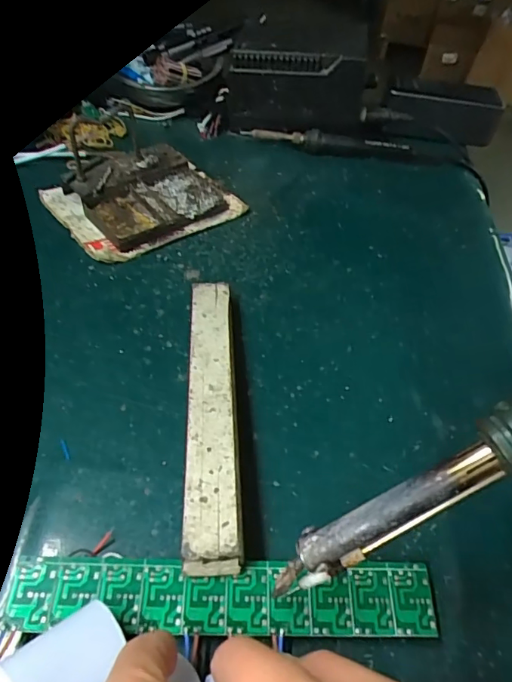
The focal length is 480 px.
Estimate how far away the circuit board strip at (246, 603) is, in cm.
21.9
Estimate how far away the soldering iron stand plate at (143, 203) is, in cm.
43.3
